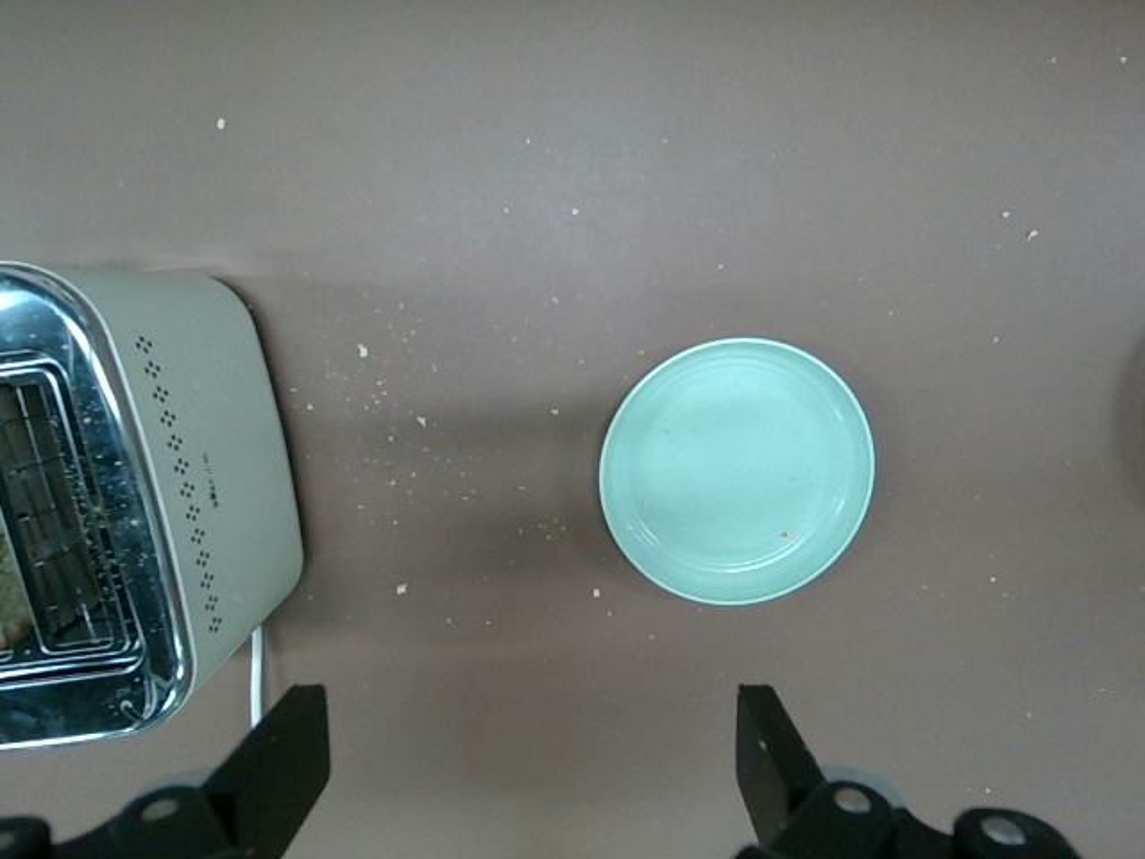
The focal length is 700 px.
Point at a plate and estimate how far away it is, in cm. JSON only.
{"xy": [737, 455], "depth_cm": 51.4}
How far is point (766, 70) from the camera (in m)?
0.47
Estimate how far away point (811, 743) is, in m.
0.57
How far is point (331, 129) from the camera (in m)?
0.47
